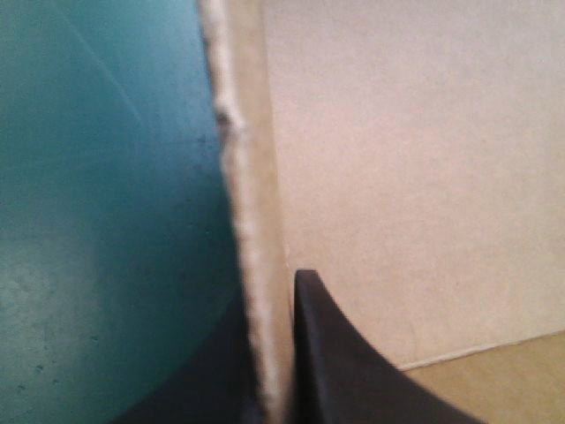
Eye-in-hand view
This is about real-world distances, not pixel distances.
[INFO] distance the spot at pixel [350, 100] to the spot at pixel [153, 224]: 13 centimeters.
[INFO] the spot at pixel [153, 224] depth estimate: 23 centimeters.
[INFO] range to the spot at pixel [350, 100]: 25 centimeters.
